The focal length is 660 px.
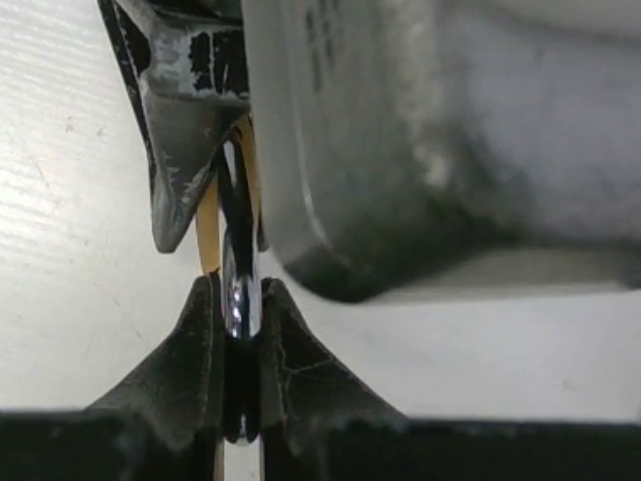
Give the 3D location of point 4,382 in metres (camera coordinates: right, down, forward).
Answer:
(-0.113, 0.051, 0.227)

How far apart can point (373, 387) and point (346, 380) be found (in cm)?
17.7

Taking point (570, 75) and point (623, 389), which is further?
point (623, 389)

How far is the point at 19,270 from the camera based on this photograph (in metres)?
0.220

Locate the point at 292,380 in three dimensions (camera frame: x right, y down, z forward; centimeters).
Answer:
(-0.4, 1.9, 8.8)

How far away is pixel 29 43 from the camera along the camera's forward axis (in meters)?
0.205

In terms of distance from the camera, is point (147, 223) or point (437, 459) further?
point (147, 223)

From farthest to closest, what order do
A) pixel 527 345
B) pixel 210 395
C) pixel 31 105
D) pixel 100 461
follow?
pixel 527 345 → pixel 31 105 → pixel 210 395 → pixel 100 461

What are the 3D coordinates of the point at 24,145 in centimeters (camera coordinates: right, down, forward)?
(-10.0, -3.2, 21.2)

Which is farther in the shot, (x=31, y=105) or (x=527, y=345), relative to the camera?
(x=527, y=345)

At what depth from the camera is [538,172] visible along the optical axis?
0.124 feet

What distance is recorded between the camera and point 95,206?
221 millimetres

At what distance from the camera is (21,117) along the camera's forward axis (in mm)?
209

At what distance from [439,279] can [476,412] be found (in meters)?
0.242

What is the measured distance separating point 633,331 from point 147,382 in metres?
0.247

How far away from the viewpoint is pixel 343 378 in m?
0.090

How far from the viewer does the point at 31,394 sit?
23.1cm

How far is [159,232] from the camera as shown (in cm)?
17.8

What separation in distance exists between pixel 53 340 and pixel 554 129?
0.732 ft

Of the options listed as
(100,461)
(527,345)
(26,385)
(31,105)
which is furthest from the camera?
(527,345)

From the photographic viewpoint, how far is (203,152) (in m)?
0.135

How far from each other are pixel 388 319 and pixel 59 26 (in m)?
0.158

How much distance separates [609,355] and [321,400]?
23.4cm
